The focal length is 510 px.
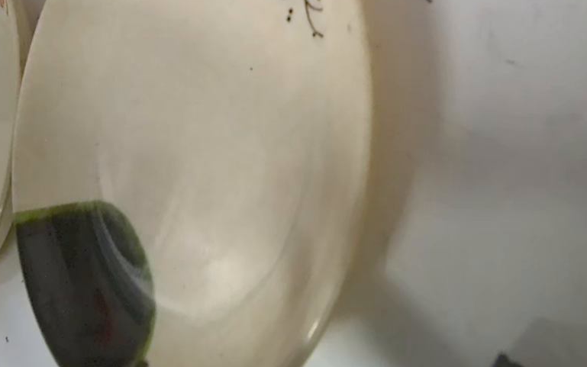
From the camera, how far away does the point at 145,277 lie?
0.171 metres

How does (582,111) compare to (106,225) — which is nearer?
(582,111)

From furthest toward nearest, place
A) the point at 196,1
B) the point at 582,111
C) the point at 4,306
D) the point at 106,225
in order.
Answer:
the point at 4,306 → the point at 106,225 → the point at 196,1 → the point at 582,111

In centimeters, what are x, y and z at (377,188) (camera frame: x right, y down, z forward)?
(2.0, 0.0, 11.9)

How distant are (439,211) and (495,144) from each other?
0.059 feet

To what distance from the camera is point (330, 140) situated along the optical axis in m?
0.125

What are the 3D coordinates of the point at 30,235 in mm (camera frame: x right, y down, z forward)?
(-91, 15, 191)

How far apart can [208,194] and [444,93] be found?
0.251ft

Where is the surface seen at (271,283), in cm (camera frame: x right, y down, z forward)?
(-0.5, 2.3, 14.0)

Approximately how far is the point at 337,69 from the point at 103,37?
101 mm

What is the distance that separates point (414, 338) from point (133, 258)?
98 millimetres

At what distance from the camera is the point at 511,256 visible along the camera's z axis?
0.328 feet

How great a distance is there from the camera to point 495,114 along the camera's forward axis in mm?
101

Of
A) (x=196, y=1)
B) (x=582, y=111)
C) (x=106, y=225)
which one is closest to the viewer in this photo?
(x=582, y=111)

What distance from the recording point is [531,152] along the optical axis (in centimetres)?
9.7

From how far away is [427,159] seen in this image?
110 millimetres

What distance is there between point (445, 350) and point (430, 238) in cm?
2.1

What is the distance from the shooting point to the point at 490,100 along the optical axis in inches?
3.99

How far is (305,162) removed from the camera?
13.1cm

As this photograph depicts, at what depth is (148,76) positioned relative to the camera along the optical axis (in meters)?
0.172

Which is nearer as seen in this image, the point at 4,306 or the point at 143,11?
the point at 143,11

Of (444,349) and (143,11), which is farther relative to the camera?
(143,11)
